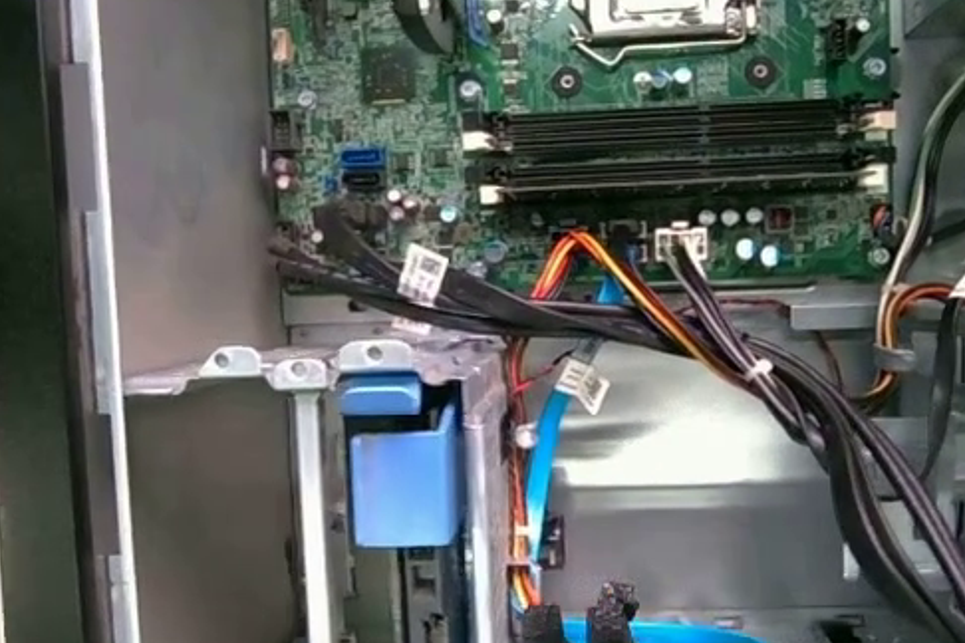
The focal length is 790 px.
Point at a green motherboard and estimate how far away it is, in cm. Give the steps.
Position in the image: (614, 40)
Edge pixels: (273, 66), (890, 66)
Span in pixels = 890 - 273 = 617 px
True span ≈ 24.3 cm
Distance = focal length · true span / span in pixels = 790 · 24.3 / 617 = 31.1 cm
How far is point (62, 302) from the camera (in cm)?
16.6
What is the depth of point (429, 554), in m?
0.19
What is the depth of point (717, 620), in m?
0.33
